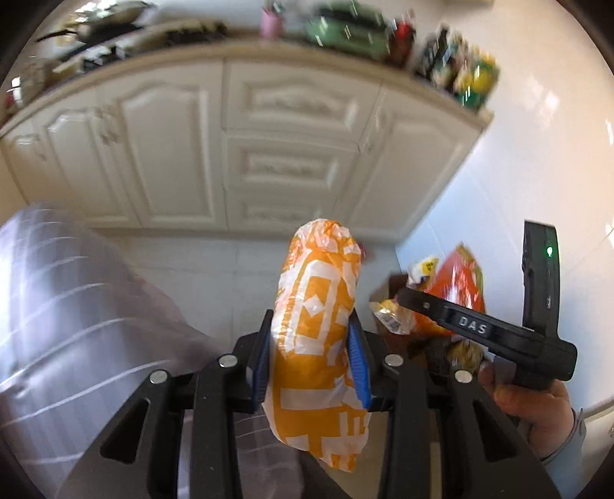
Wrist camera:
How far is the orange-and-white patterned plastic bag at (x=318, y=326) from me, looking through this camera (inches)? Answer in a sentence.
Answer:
The orange-and-white patterned plastic bag at (x=318, y=326) appears at a camera distance of 3.8 in.
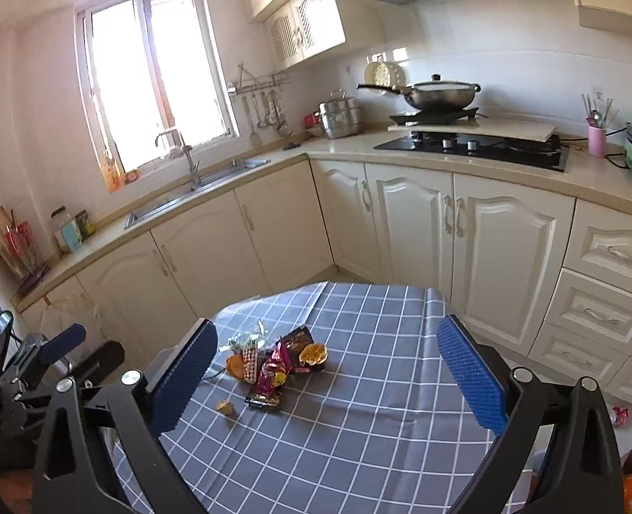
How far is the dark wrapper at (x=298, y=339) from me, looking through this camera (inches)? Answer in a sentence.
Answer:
The dark wrapper at (x=298, y=339) appears at a camera distance of 15.6 in.
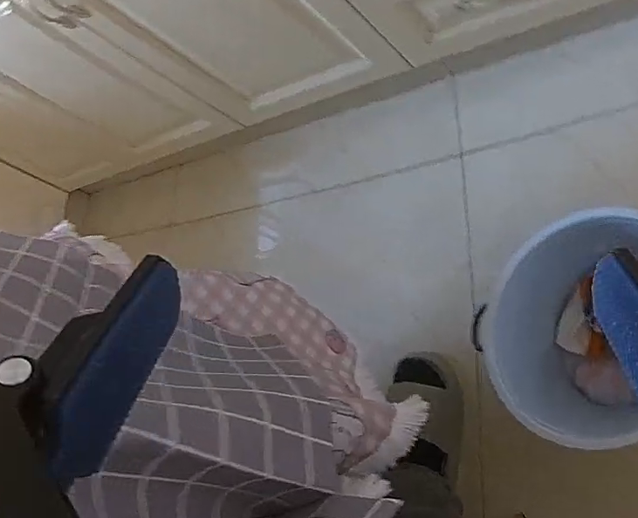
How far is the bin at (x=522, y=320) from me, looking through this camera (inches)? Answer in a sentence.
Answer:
The bin at (x=522, y=320) appears at a camera distance of 23.4 in.
